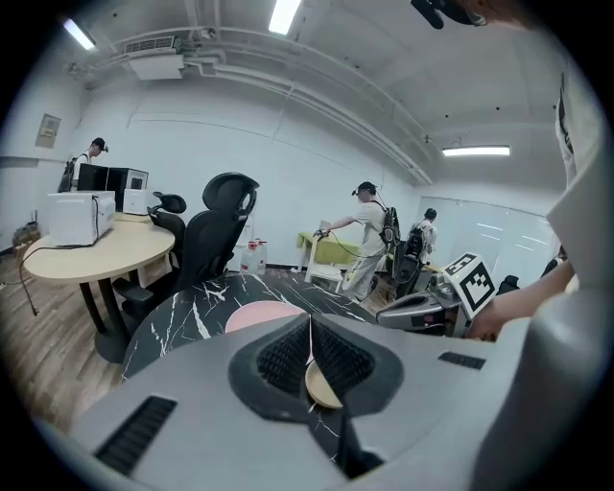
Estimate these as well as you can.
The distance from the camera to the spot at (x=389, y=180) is 293.6 cm.
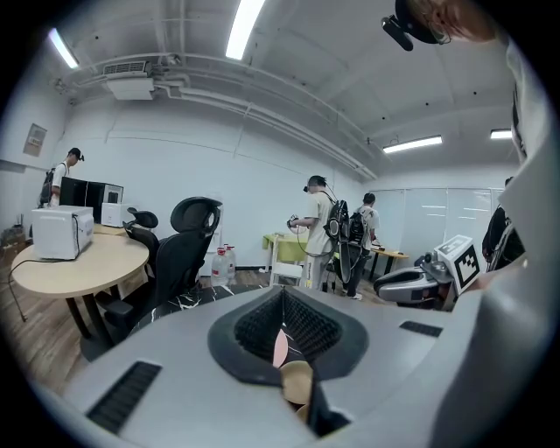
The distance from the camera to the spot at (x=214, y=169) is 198.6 cm.
